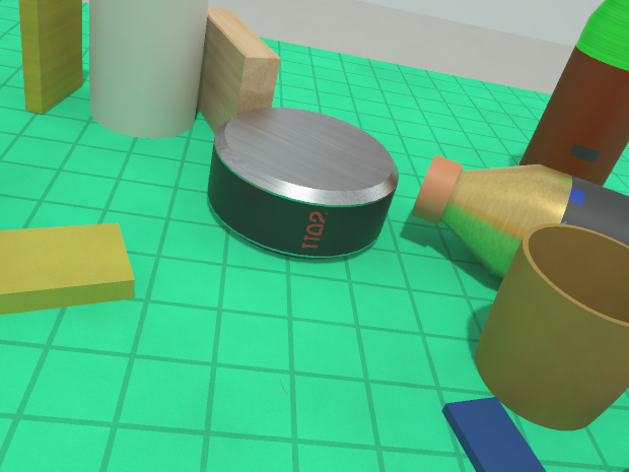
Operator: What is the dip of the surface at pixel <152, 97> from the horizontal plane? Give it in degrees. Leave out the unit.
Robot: 89
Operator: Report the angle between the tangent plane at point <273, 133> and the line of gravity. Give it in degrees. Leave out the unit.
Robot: 90
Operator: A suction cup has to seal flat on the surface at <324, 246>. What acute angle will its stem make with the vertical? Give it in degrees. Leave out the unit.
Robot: 90
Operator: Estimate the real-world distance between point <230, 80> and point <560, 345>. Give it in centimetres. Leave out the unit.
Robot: 20.1
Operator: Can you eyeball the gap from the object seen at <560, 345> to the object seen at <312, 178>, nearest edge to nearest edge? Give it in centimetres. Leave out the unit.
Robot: 5.9
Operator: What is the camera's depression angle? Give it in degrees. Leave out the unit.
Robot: 34
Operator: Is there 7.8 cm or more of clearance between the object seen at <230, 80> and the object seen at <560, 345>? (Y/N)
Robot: Y
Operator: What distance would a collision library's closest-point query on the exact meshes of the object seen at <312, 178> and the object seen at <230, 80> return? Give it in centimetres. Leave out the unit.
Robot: 0.9
